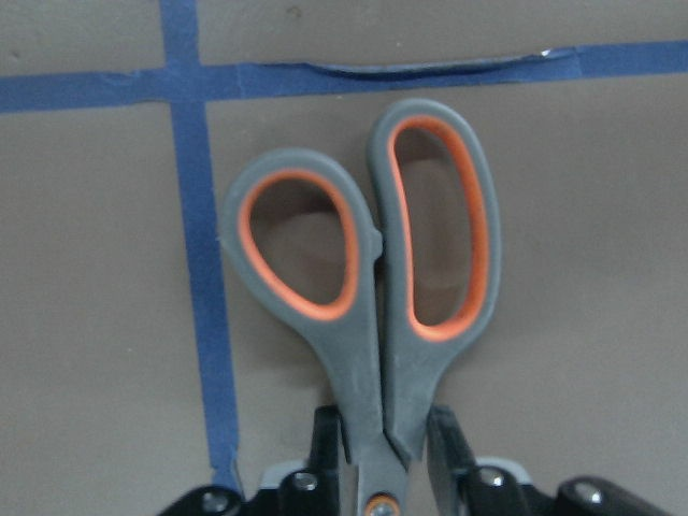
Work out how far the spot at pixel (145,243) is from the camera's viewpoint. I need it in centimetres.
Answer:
14.6 centimetres
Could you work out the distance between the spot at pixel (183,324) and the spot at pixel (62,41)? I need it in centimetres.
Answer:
8.6 centimetres
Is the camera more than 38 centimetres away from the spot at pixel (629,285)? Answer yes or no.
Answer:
no
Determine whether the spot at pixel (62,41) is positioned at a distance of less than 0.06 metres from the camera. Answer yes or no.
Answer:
no
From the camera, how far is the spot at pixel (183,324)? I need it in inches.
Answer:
5.9 inches
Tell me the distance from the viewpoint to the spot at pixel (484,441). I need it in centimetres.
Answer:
16.6 centimetres
